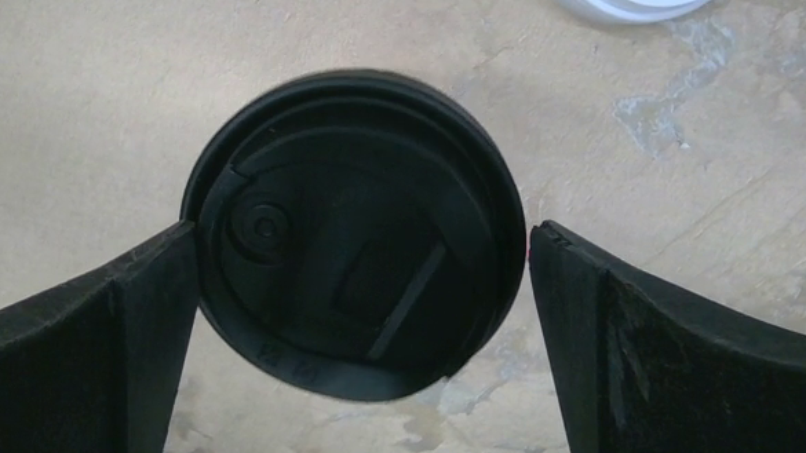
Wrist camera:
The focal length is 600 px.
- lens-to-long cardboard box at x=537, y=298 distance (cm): no long cardboard box visible
